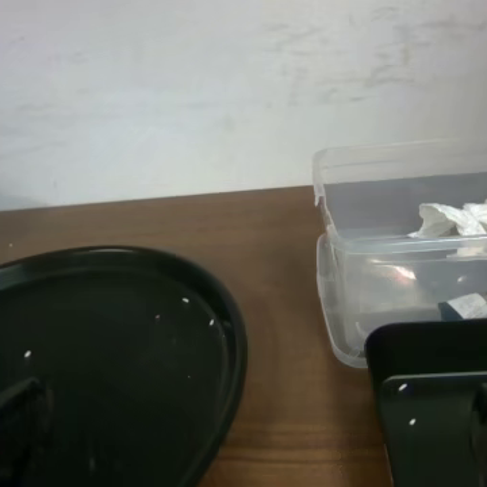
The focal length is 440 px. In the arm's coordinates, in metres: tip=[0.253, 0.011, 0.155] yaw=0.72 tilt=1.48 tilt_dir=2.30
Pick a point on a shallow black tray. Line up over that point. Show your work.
Shallow black tray: at (83, 340)
Going straight down, the gripper lands: below the image
Gap right in the image ≈ -0.172 m
Gap up in the image ≈ 0.218 m
Image right, in the arm's axes = (cos(yaw), sin(yaw)) = (cos(0.72), sin(0.72)) = (0.752, 0.659)
Image up, in the arm's axes = (-sin(yaw), cos(yaw)) = (-0.659, 0.752)
Move = gap right × image right + gap up × image up = -0.172 × (0.752, 0.659) + 0.218 × (-0.659, 0.752) = (-0.273, 0.051) m
Goal = tip + move = (0.253, 0.011) + (-0.273, 0.051) = (-0.020, 0.062) m
Length of the move = √((-0.273)² + 0.051²) = 0.278 m
Already lined up (within 0.02 m)? 0.278 ≥ 0.02, so no
